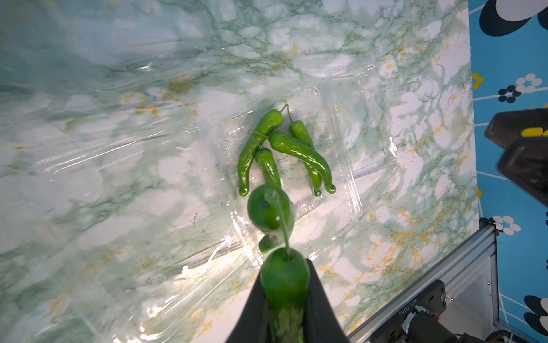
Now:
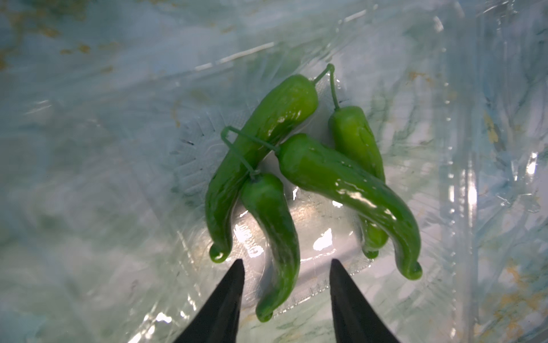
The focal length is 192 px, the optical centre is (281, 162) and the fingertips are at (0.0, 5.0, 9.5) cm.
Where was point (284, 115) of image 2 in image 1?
[270, 124]
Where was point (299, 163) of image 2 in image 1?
[278, 141]
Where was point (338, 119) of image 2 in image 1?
[292, 125]
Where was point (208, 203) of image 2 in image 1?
[240, 164]
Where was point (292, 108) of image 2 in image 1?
[273, 121]
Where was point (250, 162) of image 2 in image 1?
[259, 143]
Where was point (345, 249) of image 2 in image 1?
[305, 196]
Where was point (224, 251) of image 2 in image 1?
[246, 190]
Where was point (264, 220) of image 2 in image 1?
[264, 166]
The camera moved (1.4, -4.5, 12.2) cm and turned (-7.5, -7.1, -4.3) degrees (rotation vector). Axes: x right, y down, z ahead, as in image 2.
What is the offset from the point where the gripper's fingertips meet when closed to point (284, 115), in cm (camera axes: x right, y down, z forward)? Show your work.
Same point in image 1: (270, 124)
Lens distortion: small, but non-square pixels can throw off triangulation
Estimated depth ≈ 9.2 cm
Right of the camera = (x - centre x) * depth / focal length = (284 - 281) * 9.2 / 192 = 0.1 cm
Down from the camera = (y - centre y) * depth / focal length = (115 - 162) * 9.2 / 192 = -2.3 cm
From the fingertips = (right, down, depth) - fingertips = (0.1, -2.3, 9.2) - (0.0, 5.0, 9.5) = (0.1, -7.3, -0.3) cm
If I closed now, would that point be between the fingertips? no
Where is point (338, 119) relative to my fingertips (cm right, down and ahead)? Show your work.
Same point in image 1: (292, 125)
Lens distortion: small, but non-square pixels can throw off triangulation
Estimated depth ≈ 10.2 cm
Right of the camera ≈ 3.0 cm
Down from the camera ≈ -2.1 cm
From the fingertips = (right, down, depth) - fingertips = (3.0, -2.1, 10.2) - (0.0, 5.0, 9.5) = (3.0, -7.1, 0.7) cm
If I closed now, would that point be between the fingertips? no
